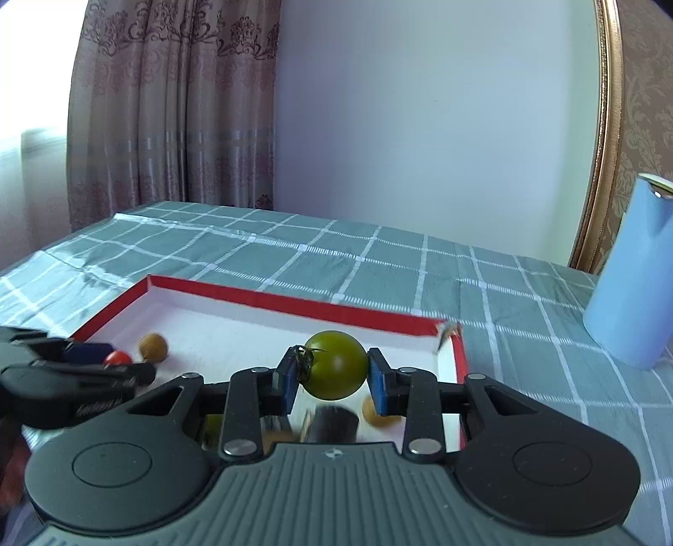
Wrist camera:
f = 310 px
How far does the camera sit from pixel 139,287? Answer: 29.3cm.
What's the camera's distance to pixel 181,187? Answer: 97.3cm.
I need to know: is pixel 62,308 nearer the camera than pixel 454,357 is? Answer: No.
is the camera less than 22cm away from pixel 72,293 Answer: No.
